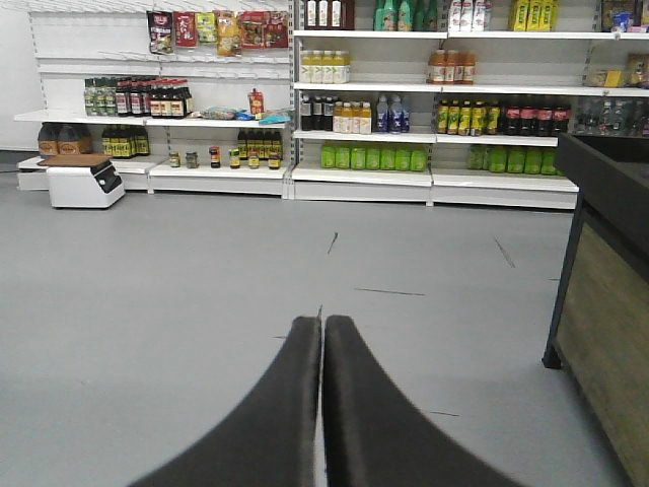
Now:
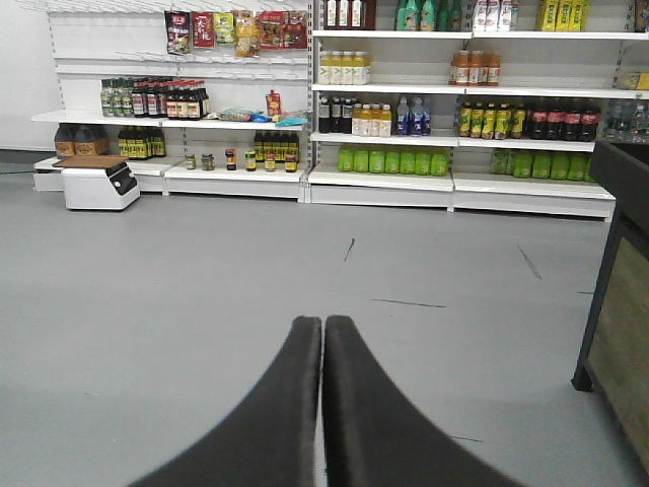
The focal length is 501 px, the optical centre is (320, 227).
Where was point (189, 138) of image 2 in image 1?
[172, 136]
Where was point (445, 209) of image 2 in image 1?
[425, 203]
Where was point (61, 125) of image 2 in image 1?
[44, 124]
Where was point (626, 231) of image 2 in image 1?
[587, 217]
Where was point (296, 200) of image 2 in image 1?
[280, 196]
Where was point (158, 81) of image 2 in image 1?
[141, 80]
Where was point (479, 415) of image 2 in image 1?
[456, 392]
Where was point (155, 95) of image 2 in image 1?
[138, 94]
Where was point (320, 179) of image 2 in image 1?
[304, 175]
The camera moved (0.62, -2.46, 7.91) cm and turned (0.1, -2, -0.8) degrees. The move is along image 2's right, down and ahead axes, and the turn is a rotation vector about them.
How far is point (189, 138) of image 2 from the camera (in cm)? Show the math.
Same point in image 1: (172, 136)
Lens distortion: small
With the camera's turn undone = (172, 136) rotated by (-0.1, 2, 0.8) degrees = (192, 136)
Parallax in x = 192 - 189 = 3 px, too small to triangulate
Depth ≈ 350.5 cm
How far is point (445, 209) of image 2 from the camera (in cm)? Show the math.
Same point in image 1: (425, 203)
Lens distortion: small
With the camera's turn undone = (425, 203) rotated by (-0.1, 2, 0.8) degrees = (444, 205)
Parallax in y = 205 - 209 = -4 px, too small to triangulate
Depth ≈ 303.4 cm
